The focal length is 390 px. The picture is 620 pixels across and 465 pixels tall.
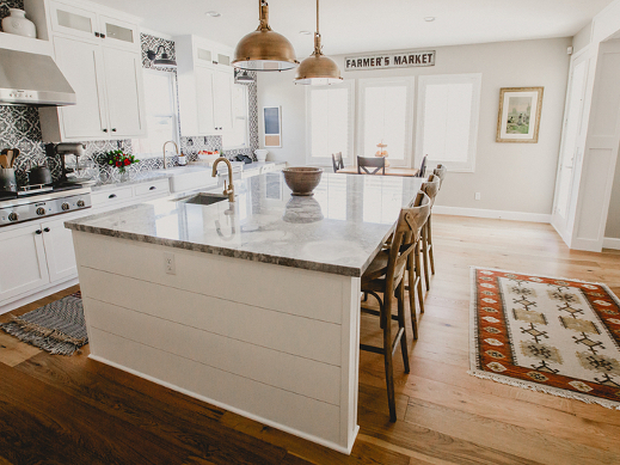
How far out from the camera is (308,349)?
1716 millimetres

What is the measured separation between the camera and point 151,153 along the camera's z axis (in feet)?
17.0

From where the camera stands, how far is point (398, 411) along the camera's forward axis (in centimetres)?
204

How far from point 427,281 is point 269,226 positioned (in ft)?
6.54

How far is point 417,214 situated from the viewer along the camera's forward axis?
183cm

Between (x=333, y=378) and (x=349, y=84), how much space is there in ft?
19.4

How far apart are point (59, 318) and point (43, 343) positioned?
37 centimetres

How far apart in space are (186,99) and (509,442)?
521cm

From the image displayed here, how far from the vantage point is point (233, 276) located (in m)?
1.81

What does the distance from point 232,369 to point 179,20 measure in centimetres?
420

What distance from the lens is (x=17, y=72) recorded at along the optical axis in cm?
315

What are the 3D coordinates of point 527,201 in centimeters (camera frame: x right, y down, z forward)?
(336, -48, 608)

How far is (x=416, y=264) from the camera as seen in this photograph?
2.90m

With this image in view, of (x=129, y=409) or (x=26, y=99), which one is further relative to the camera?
(x=26, y=99)

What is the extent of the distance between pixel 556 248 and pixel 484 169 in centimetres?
190

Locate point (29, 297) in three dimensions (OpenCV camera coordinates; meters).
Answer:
(-2.38, 0.55, 3.35)

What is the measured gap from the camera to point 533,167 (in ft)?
19.5

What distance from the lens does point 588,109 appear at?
173 inches

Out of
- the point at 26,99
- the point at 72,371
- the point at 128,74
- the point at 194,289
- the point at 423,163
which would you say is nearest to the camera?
the point at 194,289

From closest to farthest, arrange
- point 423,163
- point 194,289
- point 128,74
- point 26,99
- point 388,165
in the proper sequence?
point 194,289 < point 26,99 < point 128,74 < point 423,163 < point 388,165

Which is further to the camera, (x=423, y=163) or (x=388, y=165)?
(x=388, y=165)

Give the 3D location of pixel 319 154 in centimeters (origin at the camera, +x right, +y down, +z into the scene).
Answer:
(18, -142, 720)

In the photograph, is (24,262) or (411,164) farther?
(411,164)
